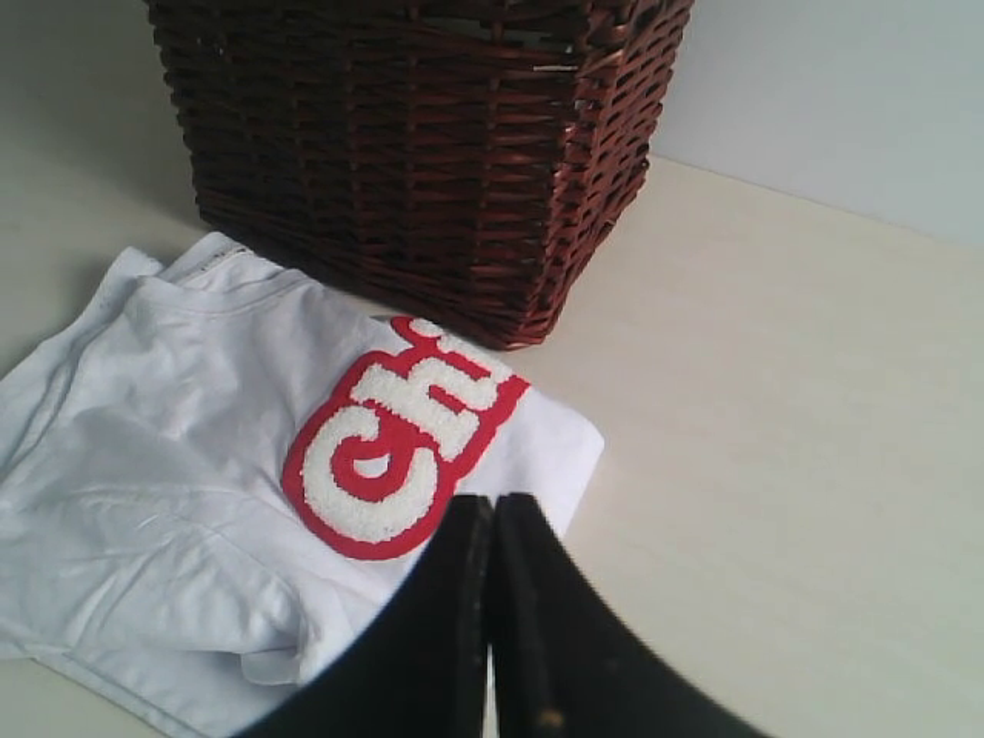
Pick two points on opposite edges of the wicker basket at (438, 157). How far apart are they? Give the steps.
Physical size ≈ 31.5 cm
Edge pixels: (194, 173), (643, 173)
Size in the image = 643 - 194 = 449 px
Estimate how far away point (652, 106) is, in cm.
50.1
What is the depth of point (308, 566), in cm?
34.2
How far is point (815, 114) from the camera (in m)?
0.568
